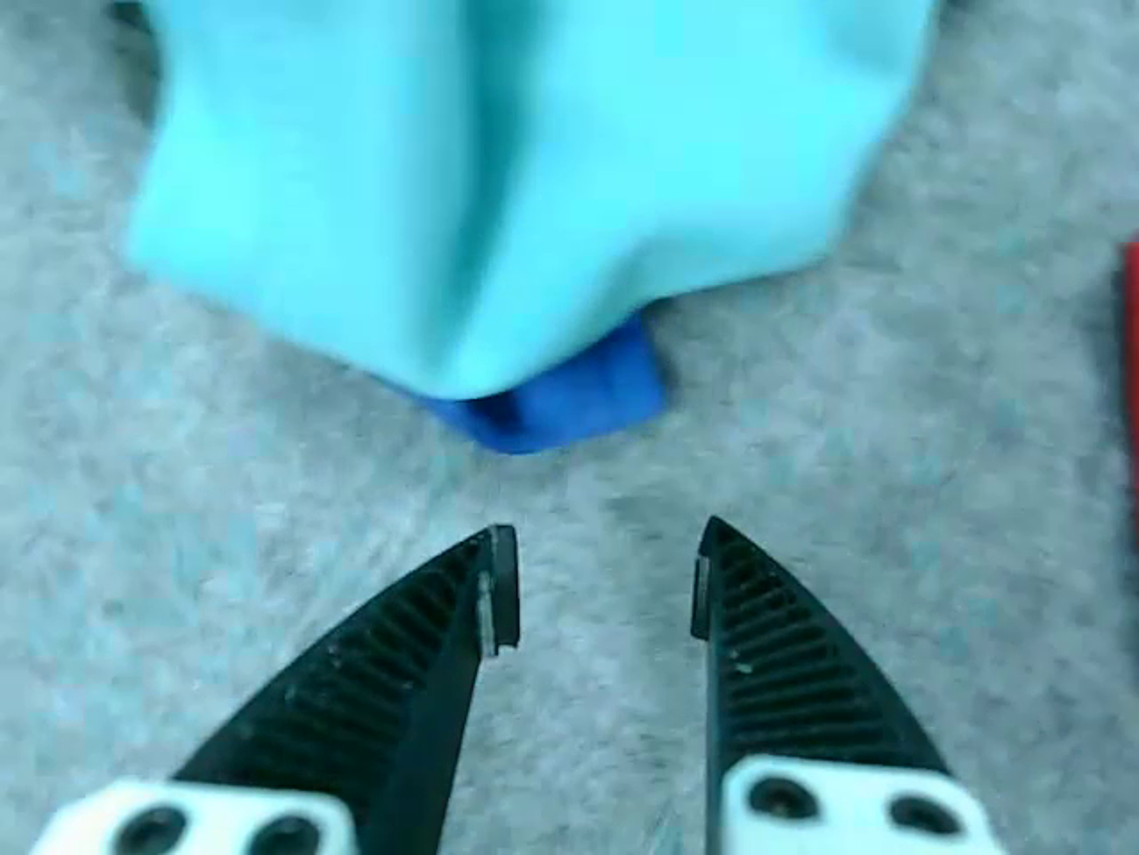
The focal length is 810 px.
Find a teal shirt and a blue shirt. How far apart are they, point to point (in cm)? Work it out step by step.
Teal shirt: pixel (518, 161), depth ≈ 10.7 cm
Blue shirt: pixel (561, 398), depth ≈ 15.0 cm
Difference across the image ≈ 3.1 cm
Depth difference = 15.0 − 10.7 = 4.3 cm
Total distance = √(difference across the image² + depth difference²) = √(3.1² + 4.3²) = 5.3 cm
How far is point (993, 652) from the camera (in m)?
0.18
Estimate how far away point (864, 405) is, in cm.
16.9
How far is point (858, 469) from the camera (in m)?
0.17
